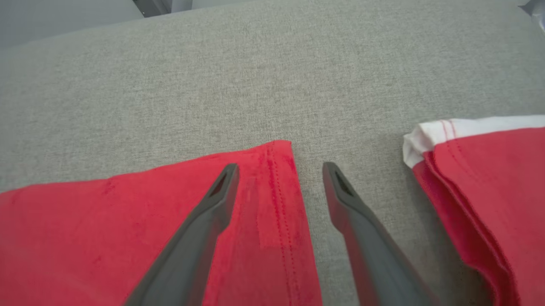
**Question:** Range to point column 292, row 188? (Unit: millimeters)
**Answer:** 129 mm

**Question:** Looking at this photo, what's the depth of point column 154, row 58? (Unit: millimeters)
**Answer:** 171 mm

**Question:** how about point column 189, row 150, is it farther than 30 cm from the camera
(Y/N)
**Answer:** N

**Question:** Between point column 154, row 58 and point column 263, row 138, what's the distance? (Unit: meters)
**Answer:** 0.117 m

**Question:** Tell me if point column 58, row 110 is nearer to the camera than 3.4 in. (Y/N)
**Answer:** N

